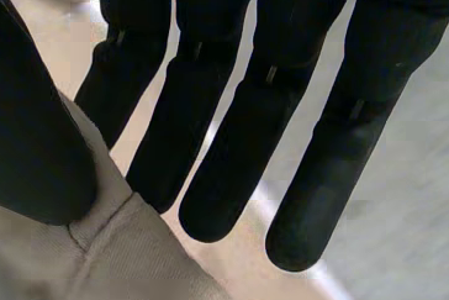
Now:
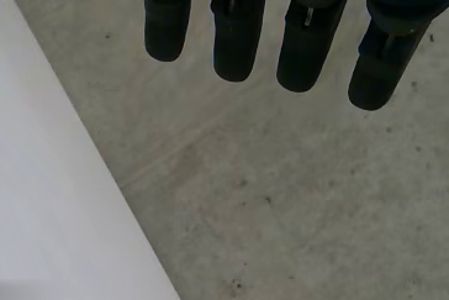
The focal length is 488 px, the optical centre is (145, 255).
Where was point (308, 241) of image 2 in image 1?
[439, 140]
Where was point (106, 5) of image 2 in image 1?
out of view
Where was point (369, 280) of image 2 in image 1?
out of view
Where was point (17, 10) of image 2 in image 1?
out of view
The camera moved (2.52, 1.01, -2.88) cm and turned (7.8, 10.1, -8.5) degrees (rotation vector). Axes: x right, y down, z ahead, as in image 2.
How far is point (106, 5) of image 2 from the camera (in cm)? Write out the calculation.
In image 1: out of view, so can't triangulate
Depth ≈ 73.5 cm
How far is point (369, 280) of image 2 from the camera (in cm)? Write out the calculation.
In image 1: out of view, so can't triangulate
Depth ≈ 57.8 cm
